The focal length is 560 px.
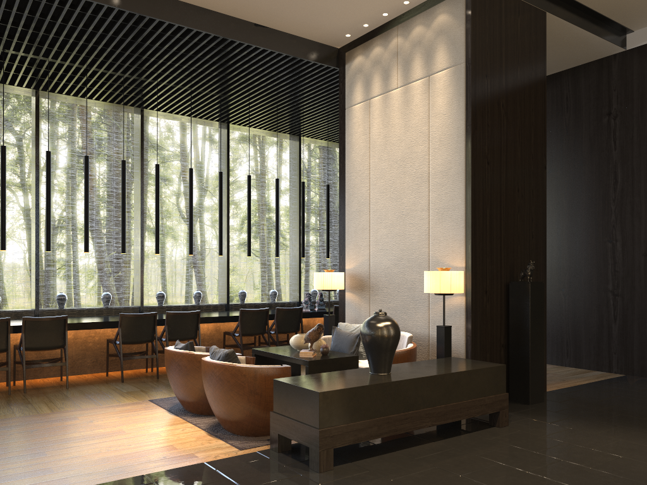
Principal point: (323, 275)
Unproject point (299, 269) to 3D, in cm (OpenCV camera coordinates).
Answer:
(-45, -12, 1061)

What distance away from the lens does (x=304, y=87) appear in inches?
315

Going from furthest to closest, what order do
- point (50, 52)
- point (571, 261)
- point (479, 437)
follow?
1. point (571, 261)
2. point (50, 52)
3. point (479, 437)

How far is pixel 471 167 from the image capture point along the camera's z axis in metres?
5.42

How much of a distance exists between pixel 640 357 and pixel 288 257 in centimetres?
598

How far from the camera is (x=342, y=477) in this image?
350 centimetres

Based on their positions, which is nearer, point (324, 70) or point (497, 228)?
point (497, 228)

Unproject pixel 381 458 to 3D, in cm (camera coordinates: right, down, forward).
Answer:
(40, 127, 388)

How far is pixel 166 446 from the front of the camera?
4.18 m

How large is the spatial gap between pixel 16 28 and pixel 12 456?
15.4ft

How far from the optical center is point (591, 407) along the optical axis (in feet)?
17.7

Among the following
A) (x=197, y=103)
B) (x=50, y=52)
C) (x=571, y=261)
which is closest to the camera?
(x=50, y=52)

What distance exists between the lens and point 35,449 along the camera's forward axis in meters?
4.09

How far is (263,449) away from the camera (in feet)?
13.3

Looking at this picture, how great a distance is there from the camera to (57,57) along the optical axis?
6907 mm

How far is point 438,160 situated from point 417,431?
2792 millimetres

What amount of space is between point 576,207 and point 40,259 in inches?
712

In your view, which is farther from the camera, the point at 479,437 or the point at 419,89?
the point at 419,89

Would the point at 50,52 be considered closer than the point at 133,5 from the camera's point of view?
No

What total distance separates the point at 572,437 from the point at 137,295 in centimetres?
681

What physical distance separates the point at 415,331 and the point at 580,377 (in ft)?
8.35

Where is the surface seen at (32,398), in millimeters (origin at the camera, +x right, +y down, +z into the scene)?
(-3013, 1276, 5792)

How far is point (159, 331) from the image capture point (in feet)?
25.6
